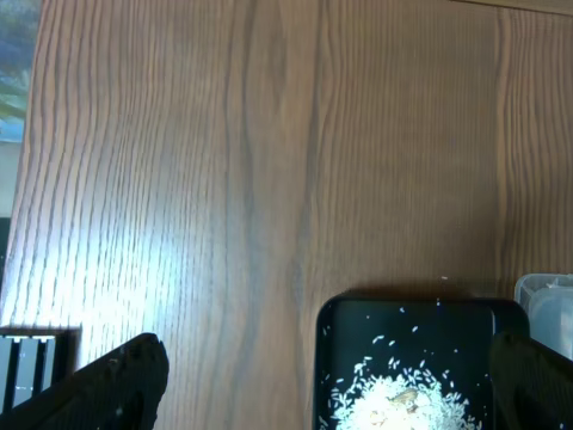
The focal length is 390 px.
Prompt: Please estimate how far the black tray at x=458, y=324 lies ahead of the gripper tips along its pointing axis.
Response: Around 0.22 m to go.

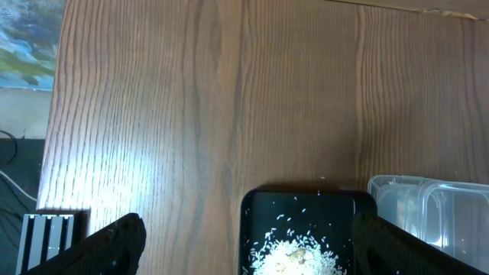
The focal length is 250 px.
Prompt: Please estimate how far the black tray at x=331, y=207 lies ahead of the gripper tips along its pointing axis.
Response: Around 0.22 m to go.

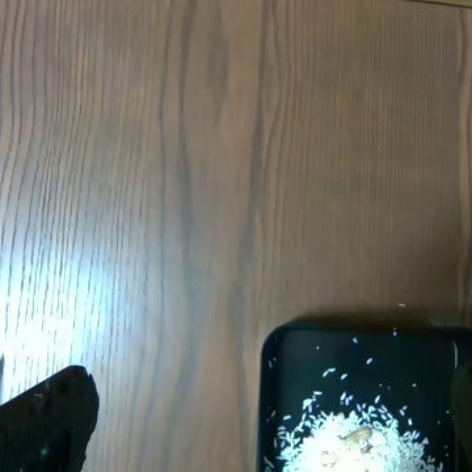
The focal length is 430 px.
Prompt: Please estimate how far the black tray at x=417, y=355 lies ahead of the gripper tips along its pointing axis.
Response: Around 0.22 m to go.

